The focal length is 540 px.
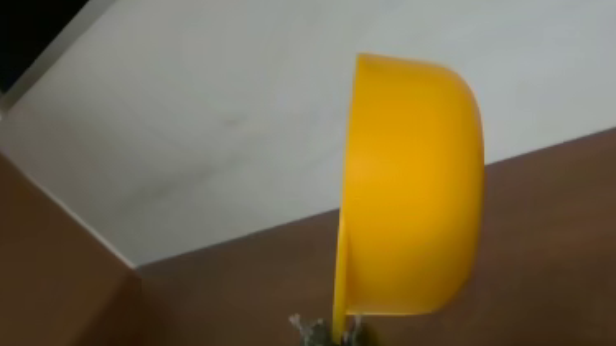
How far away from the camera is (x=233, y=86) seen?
25.18 inches

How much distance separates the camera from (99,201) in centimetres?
97.1

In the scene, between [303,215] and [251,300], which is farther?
[303,215]

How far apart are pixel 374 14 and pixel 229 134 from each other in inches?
11.01

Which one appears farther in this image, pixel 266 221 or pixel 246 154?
pixel 266 221

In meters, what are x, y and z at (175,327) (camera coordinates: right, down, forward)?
(-0.178, 0.209, 0.751)

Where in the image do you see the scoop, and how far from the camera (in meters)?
(410,193), 0.098 meters

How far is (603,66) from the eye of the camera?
0.430 m

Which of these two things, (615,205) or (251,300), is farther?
(251,300)

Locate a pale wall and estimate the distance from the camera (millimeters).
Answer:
[567, 40], 429 millimeters

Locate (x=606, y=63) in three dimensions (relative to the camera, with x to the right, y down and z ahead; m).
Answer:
(0.252, -0.092, 0.427)

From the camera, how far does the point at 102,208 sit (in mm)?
983

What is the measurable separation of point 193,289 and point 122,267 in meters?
0.332

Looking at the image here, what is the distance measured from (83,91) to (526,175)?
2.002ft

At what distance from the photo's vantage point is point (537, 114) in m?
0.487

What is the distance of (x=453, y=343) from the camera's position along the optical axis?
0.401m

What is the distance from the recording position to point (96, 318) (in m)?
0.999

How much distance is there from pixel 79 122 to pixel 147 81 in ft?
0.646

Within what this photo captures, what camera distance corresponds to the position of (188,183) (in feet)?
2.675
